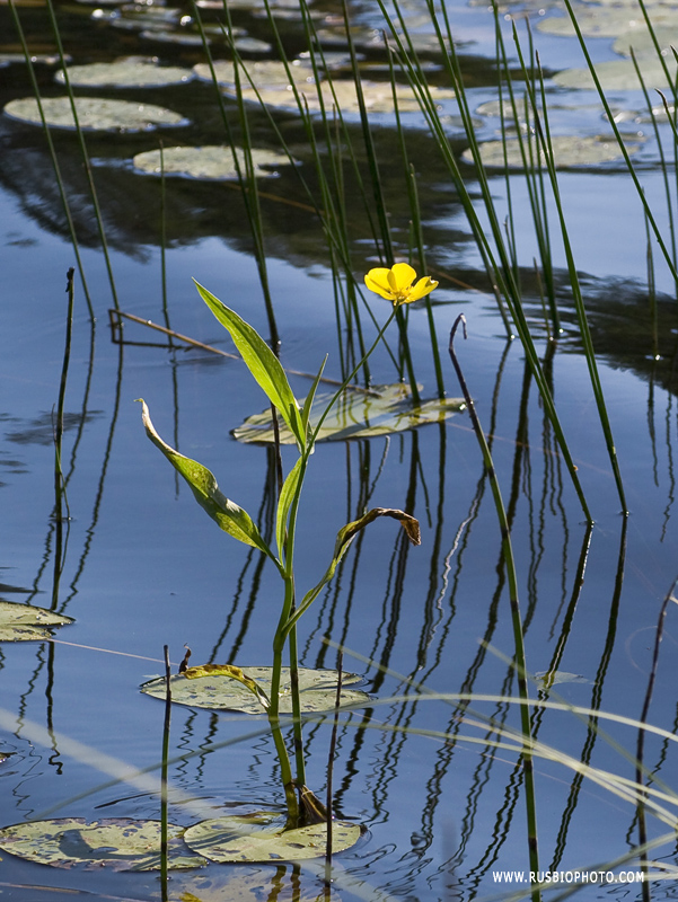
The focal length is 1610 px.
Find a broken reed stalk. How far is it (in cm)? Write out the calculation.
Position in the image: (59, 439)
Edges: (55, 604), (69, 270)
Size in pixels = sqrt((69 - 55)^2 + (604 - 270)^2) = 334 px
Real size ≈ 21.0 cm
Distance = focal length * real size / size in pixels = 1610 * 21.0 / 334 = 101.2 cm
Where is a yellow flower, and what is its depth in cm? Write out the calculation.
Position in the image: (398, 283)
Edges: (364, 279), (437, 286)
Size in pixels = sqrt((437 - 364)^2 + (286 - 279)^2) = 73 px
Real size ≈ 3.5 cm
Distance = focal length * real size / size in pixels = 1610 * 3.5 / 73 = 77.2 cm
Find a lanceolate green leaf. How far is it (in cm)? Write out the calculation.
Position in the image: (260, 363)
Edges: (194, 280), (305, 444)
Size in pixels = sqrt((305 - 194)^2 + (444 - 280)^2) = 198 px
Real size ≈ 9.3 cm
Distance = focal length * real size / size in pixels = 1610 * 9.3 / 198 = 75.6 cm
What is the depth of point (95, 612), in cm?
91.9
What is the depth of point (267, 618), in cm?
92.2
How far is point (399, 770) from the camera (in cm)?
78.8
